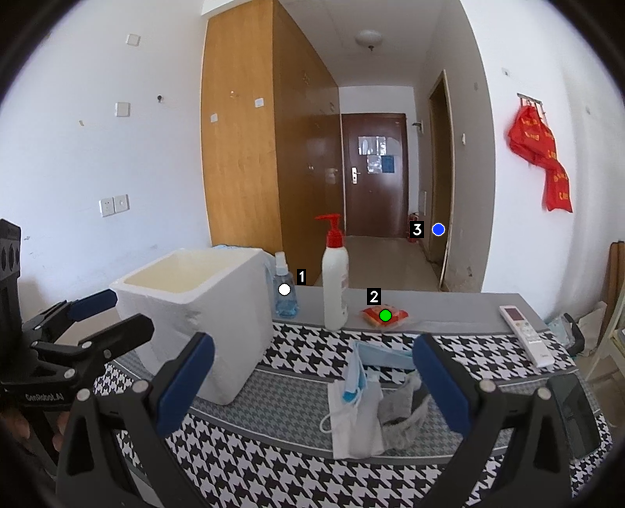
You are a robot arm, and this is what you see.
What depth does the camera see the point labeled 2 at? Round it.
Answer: 0.41 m
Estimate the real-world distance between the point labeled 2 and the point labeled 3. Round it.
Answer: 2.53 m
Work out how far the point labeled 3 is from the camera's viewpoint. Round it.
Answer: 2.49 m
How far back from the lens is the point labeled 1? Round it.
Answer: 0.45 m
